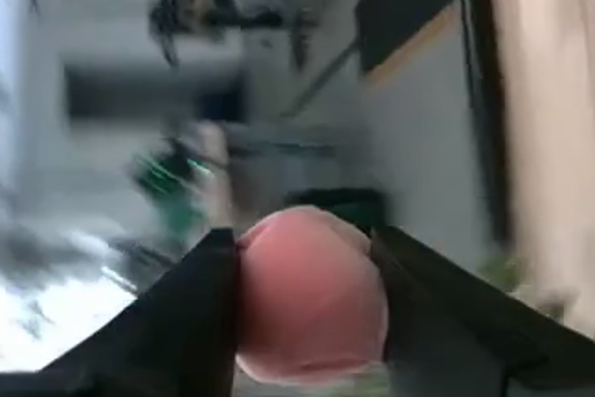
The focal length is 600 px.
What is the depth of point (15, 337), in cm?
370.1
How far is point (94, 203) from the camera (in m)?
3.781
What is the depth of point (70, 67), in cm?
373.6
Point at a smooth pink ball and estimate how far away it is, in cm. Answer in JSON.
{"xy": [311, 285], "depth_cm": 9.3}
